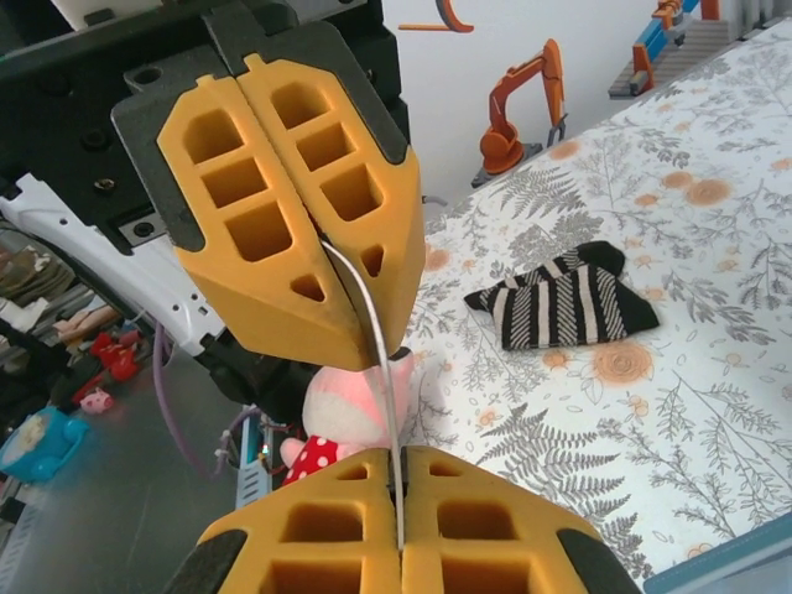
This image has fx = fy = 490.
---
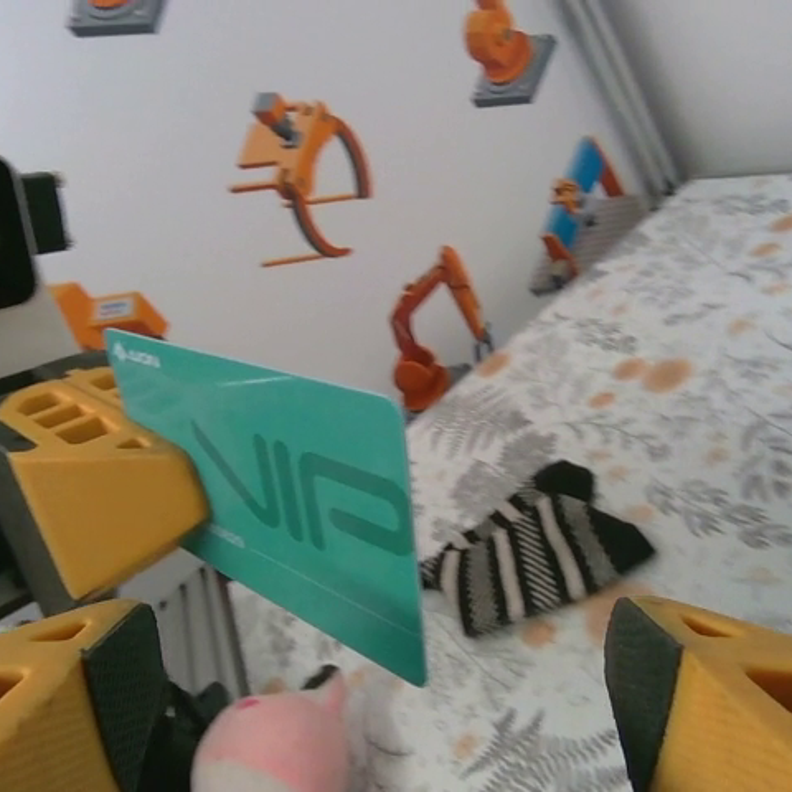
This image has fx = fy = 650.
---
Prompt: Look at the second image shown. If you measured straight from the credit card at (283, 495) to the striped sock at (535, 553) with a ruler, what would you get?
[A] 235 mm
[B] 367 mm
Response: B

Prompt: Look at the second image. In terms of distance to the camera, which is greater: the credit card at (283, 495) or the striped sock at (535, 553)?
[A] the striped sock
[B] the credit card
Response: A

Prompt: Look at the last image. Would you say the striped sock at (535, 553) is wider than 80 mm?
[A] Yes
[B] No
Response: A

